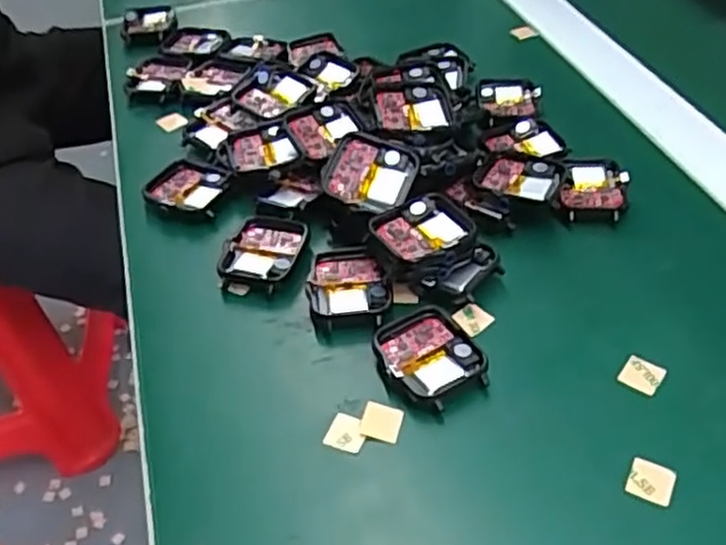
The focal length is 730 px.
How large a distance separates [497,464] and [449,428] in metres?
0.025

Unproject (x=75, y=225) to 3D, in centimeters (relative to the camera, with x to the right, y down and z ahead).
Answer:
(-27.5, -4.5, 70.6)

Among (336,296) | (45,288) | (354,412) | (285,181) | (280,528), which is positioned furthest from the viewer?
(45,288)

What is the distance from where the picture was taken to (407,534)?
259 millimetres

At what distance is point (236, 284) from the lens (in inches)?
13.63

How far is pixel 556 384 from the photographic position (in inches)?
11.72

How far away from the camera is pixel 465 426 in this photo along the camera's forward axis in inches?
11.38

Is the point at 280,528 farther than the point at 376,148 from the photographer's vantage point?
No

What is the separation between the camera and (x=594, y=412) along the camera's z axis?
28.8 cm

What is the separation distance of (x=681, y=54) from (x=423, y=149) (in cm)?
138.2

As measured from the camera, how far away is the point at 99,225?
705 mm

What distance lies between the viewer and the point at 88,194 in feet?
2.394

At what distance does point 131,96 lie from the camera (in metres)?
0.475

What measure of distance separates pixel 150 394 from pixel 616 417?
0.627 ft

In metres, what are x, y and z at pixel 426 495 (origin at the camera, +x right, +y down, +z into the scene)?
(0.024, 0.083, 0.269)

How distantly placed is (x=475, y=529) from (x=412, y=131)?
0.663 feet

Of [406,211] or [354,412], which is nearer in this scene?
[354,412]

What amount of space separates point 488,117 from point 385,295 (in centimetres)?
14.6

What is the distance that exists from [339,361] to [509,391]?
0.074 metres

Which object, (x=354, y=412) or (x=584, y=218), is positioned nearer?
(x=354, y=412)

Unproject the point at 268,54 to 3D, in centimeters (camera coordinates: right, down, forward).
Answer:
(-6.4, -14.9, 49.8)

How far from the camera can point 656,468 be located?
0.265 m

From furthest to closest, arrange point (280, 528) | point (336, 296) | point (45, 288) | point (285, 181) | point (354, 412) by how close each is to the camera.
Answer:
point (45, 288)
point (285, 181)
point (336, 296)
point (354, 412)
point (280, 528)
